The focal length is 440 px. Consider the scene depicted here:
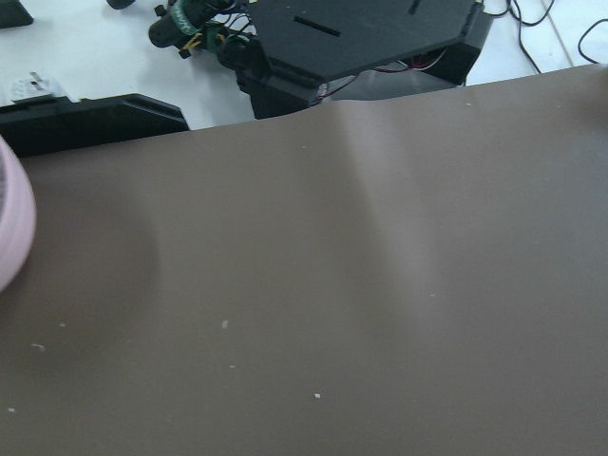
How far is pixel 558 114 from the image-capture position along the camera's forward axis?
18.17 inches

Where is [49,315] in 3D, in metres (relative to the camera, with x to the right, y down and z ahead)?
(-0.227, 0.076, 0.393)

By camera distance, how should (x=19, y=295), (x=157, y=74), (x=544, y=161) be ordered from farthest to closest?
(x=157, y=74) > (x=544, y=161) > (x=19, y=295)

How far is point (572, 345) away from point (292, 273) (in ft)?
0.84

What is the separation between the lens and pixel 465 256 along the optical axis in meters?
0.41

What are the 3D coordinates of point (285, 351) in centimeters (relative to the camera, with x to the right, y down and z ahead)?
(-1.7, 10.6, 38.5)

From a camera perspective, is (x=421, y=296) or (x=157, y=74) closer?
(x=421, y=296)

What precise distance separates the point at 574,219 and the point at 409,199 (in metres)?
0.16

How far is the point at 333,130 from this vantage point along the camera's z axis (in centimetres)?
45.2

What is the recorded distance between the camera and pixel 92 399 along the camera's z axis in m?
0.37

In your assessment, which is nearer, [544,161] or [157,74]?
[544,161]

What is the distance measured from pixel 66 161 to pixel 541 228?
0.47 meters

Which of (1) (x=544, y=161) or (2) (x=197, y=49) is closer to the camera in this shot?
(1) (x=544, y=161)

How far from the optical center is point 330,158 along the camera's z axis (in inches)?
17.44

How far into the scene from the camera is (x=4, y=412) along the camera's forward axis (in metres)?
0.37

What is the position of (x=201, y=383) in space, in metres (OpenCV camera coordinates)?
(-0.087, 0.130, 0.376)

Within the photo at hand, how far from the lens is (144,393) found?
1.227 ft

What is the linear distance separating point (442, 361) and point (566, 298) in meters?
0.13

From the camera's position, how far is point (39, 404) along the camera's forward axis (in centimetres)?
37.1

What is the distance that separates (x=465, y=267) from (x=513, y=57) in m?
0.37

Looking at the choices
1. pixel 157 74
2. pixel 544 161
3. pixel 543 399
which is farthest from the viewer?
pixel 157 74

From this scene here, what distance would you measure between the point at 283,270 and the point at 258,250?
30 mm

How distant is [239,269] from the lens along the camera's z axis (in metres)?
0.41
